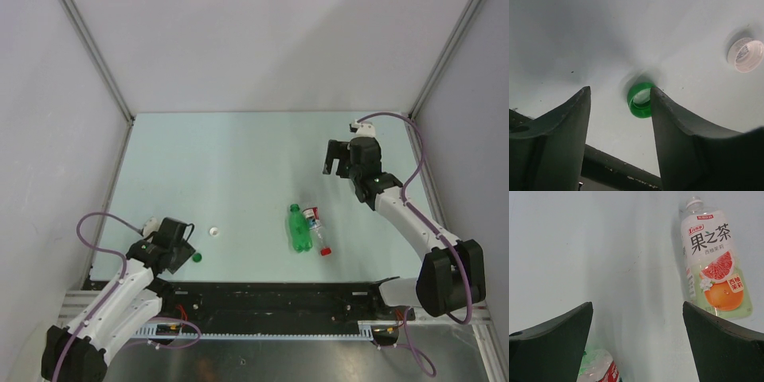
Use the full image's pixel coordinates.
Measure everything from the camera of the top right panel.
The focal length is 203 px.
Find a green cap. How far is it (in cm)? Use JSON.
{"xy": [640, 99], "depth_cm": 17.4}
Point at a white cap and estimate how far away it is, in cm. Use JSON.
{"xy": [746, 53], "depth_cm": 18.3}
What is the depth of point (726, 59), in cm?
18.2
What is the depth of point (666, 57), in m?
0.165
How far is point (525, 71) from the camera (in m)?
0.141
